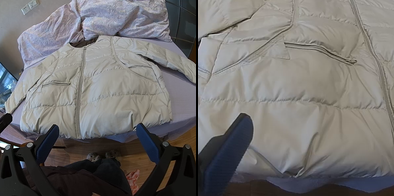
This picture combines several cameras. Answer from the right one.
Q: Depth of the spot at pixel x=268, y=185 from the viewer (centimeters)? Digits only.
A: 89.0
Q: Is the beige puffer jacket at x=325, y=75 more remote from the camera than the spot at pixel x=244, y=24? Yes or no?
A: No.
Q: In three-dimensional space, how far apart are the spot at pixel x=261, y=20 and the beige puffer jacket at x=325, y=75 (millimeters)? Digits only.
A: 161
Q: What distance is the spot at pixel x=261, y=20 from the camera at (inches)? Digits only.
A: 13.1
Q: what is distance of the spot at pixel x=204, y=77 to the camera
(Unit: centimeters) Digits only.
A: 25.7
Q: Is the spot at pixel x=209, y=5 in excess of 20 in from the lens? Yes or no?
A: No.
